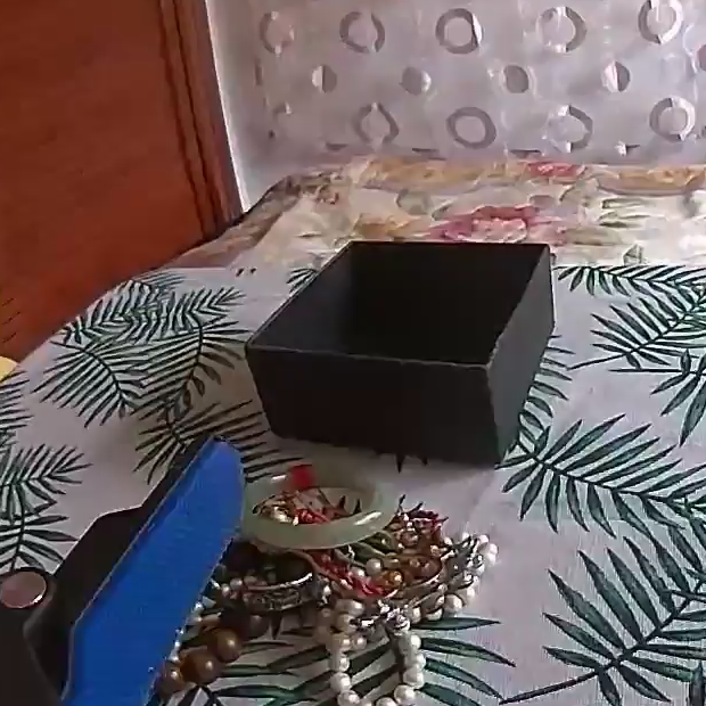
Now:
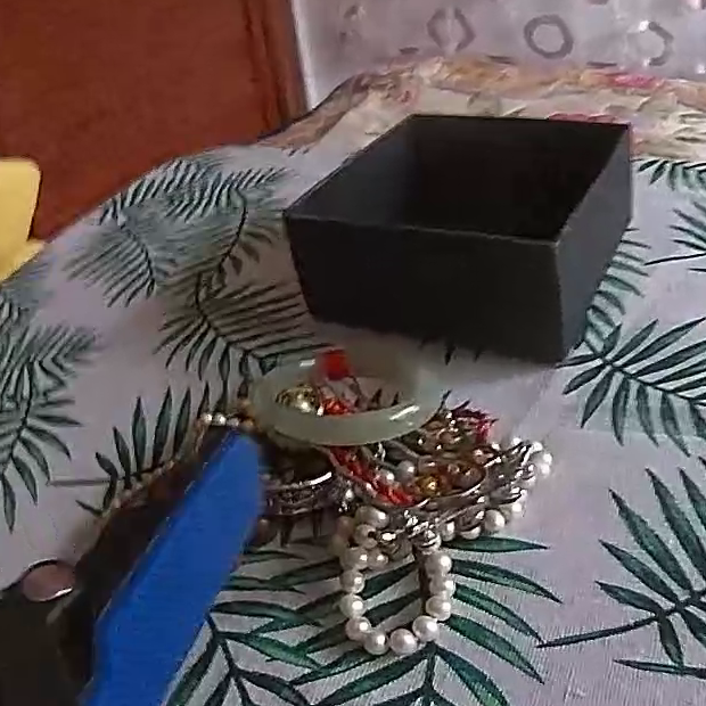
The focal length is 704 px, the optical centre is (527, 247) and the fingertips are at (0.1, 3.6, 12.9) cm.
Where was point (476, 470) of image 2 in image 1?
[434, 562]
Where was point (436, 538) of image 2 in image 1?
[406, 621]
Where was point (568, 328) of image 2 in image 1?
[503, 434]
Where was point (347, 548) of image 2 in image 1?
[331, 635]
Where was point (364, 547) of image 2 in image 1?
[346, 632]
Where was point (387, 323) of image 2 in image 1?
[344, 438]
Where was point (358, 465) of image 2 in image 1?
[333, 564]
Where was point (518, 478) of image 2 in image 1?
[470, 567]
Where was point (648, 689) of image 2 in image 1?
out of view
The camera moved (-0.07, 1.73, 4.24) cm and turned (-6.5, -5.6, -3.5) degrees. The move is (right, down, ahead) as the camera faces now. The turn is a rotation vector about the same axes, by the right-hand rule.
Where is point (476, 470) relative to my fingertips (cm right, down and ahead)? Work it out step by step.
In image 1: (434, 562)
Lens distortion: too large to triangulate
Depth by eye ≈ 22.4 cm
Right of the camera ≈ -1.7 cm
Down from the camera ≈ 7.4 cm
Offset = (right, down, depth) - fingertips = (-1.7, 7.4, 22.4) - (0.1, 3.6, 12.9) = (-1.8, 3.8, 9.5) cm
Between the fingers? no
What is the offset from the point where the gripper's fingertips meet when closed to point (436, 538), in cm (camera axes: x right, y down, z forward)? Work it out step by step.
In image 1: (406, 621)
Lens distortion: too large to triangulate
Depth by eye ≈ 20.2 cm
Right of the camera ≈ -2.8 cm
Down from the camera ≈ 9.0 cm
Offset = (right, down, depth) - fingertips = (-2.8, 9.0, 20.2) - (0.1, 3.6, 12.9) = (-2.9, 5.4, 7.3) cm
Between the fingers? no
